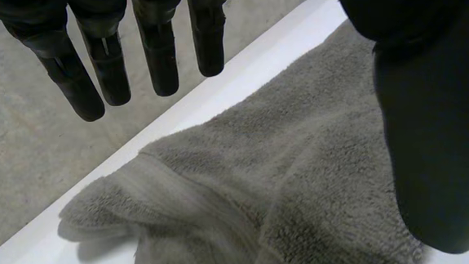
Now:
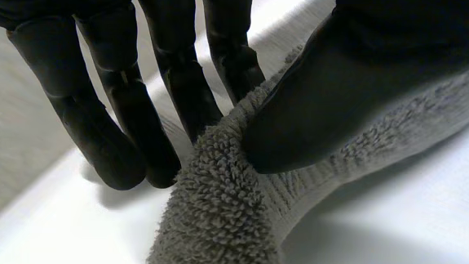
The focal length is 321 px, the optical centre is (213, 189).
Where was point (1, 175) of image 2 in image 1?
[2, 212]
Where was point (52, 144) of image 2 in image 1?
[52, 184]
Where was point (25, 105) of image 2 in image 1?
[30, 149]
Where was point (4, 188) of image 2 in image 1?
[4, 224]
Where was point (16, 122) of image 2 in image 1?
[21, 164]
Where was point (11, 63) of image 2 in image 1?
[21, 112]
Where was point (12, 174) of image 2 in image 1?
[13, 211]
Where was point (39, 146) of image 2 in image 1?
[40, 186]
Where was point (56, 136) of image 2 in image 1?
[57, 176]
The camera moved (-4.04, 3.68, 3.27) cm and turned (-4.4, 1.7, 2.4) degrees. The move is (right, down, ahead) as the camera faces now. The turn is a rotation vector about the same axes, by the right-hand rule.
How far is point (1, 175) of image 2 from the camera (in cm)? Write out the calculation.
Same point in image 1: (2, 212)
Lens distortion: small
Without the rotation = (2, 212) rotated by (4.4, -1.7, -2.4) degrees = (-10, 197)
Parallax in y = 197 − 175 = 22 px
Pixels from centre = 197 − 189 = 8 px
Depth = (focal length × move down − pixels from centre × move ahead) / parallax = (321 × 3.68 − 8 × 3.27) / 22 = (1181.28 − 26.16) / 22 = 1155.12 / 22 = 52.5 cm
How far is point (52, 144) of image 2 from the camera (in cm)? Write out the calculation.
Same point in image 1: (52, 184)
Lens distortion: small
Without the rotation = (52, 184) rotated by (4.4, -1.7, -2.4) degrees = (39, 166)
Parallax in y = 166 − 144 = 22 px
Pixels from centre = 166 − 189 = -23 px
Depth = (focal length × move down − pixels from centre × move ahead) / parallax = (321 × 3.68 − (-23) × 3.27) / 22 = (1181.28 − (-75.21)) / 22 = 1256.49 / 22 = 57.1 cm
